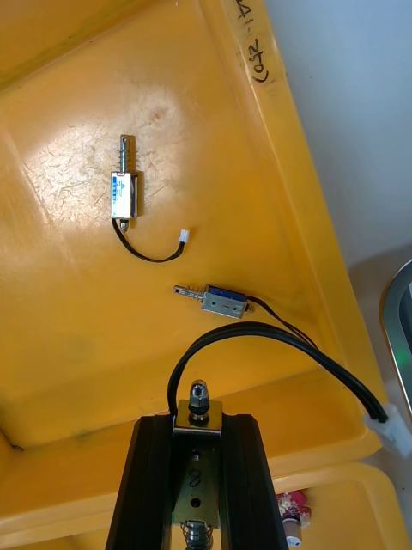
Not the pixel distance, the real one: how far is pixel (368,256) from pixel (393,231) (millimetres)?
=> 22 mm
Given pixel (306,535) and pixel (248,412), return the one farther from the camera.
=> pixel (306,535)
If I'm looking through this camera, how far away is pixel (268,296) (millimetres)?
=> 244 mm
How far does pixel (154,288) lie from the point of view of this shot (millimetres)?
=> 252 mm
how far away is pixel (368,256) from the camera in this shot
Answer in millimetres.
=> 230 mm
Depth to pixel (393,231), please. Answer in millimetres.
=> 223 mm
Based on this photo, what's the distance between pixel (248,412) and pixel (129,149) (millimetres)?
=> 206 mm
